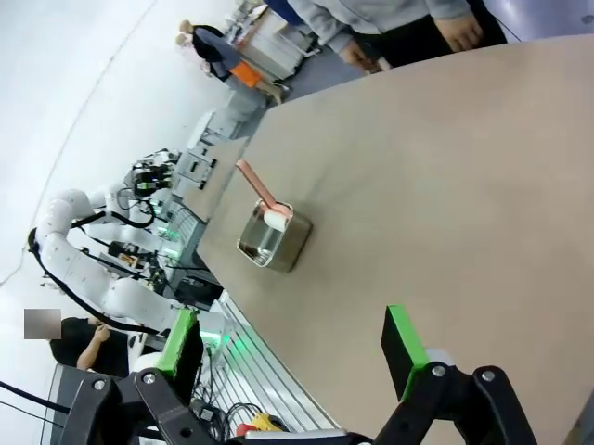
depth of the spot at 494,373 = 0.086 m
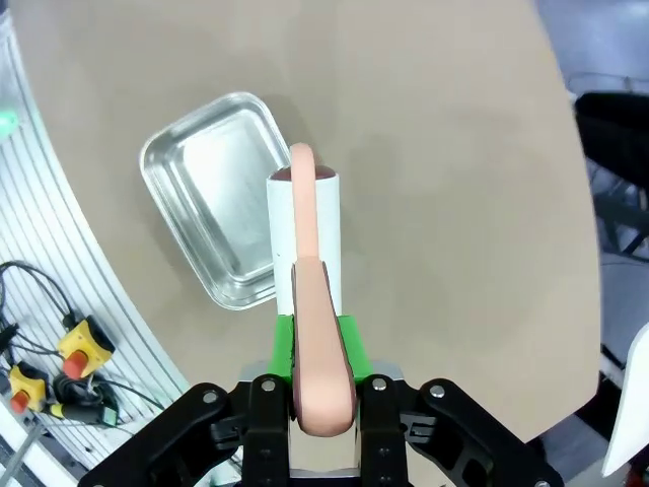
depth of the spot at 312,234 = 0.183 m
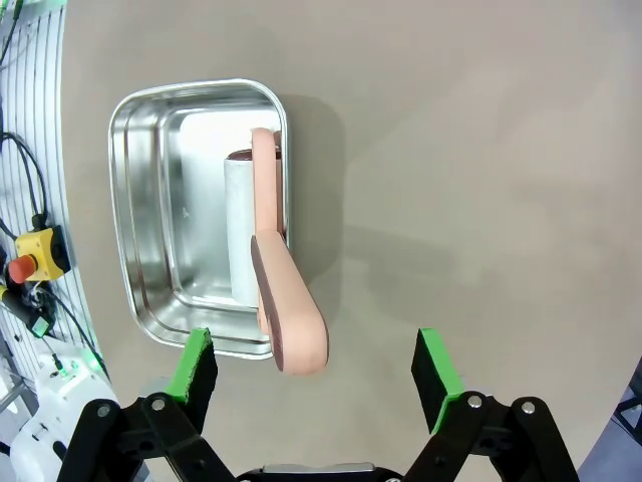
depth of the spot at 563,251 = 0.245 m
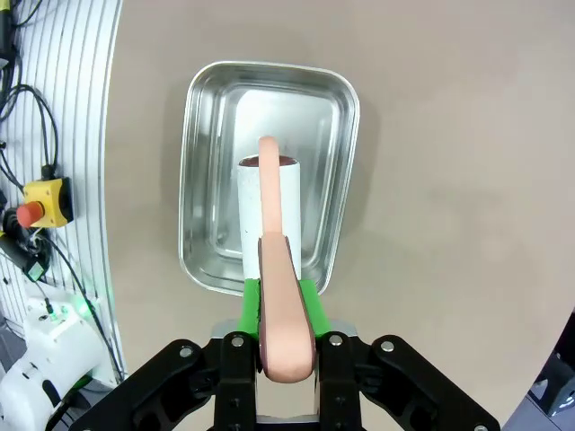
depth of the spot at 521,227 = 0.282 m
